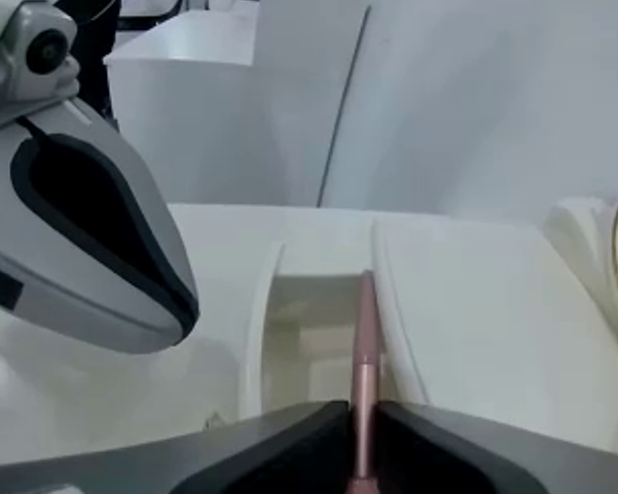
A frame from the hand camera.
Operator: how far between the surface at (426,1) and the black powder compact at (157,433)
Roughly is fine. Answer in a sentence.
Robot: This photo doesn't show any black powder compact.
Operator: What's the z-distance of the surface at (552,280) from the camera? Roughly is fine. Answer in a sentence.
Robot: I'd say 141 mm.
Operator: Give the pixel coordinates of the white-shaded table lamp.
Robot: I don't see any white-shaded table lamp in this image.
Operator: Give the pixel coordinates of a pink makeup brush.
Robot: (367,331)
